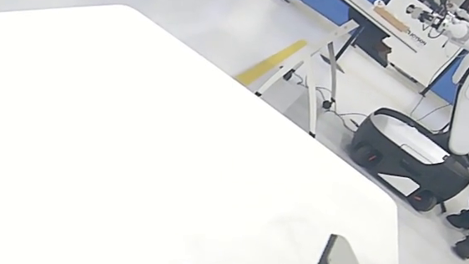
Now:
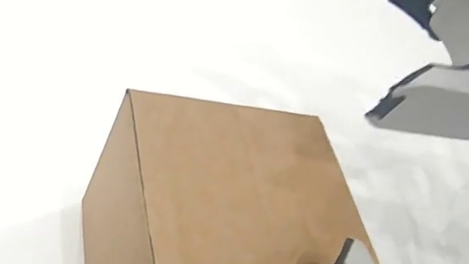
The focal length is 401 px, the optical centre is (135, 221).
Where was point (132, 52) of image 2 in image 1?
[75, 133]
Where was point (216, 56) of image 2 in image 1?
[130, 138]
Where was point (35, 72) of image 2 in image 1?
[15, 141]
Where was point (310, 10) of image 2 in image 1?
[189, 113]
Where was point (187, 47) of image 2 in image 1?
[110, 132]
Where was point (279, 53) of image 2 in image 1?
[171, 138]
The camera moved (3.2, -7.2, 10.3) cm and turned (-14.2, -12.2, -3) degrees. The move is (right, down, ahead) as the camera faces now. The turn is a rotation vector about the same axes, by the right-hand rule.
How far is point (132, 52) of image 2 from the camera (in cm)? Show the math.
Same point in image 1: (75, 133)
Lens distortion: small
With the camera's turn undone = (75, 133) rotated by (14.2, 12.2, 3) degrees = (168, 20)
Shift in x = 168 − 132 = 36 px
Pixels from centre = 168 − 135 = 33 px
Depth = (focal length × move right − pixels from centre × move ahead) ÷ shift = (401 × 3.2 − 33 × 10.3) ÷ 36 = (1283.2 − 339.9) ÷ 36 = 943.3 ÷ 36 = 26.2 cm
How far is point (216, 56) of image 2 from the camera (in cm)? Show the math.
Same point in image 1: (130, 138)
Lens distortion: small
With the camera's turn undone = (130, 138) rotated by (14.2, 12.2, 3) degrees = (228, 25)
Shift in y = 25 − 56 = -31 px
Pixels from centre = 25 − 221 = -196 px
Depth = (focal length × move down − pixels from centre × move ahead) ÷ shift = (401 × (-7.2) − (-196) × 10.3) ÷ (-31) = (-2887.2 − (-2018.8)) ÷ (-31) = -868.4 ÷ (-31) = 28.0 cm
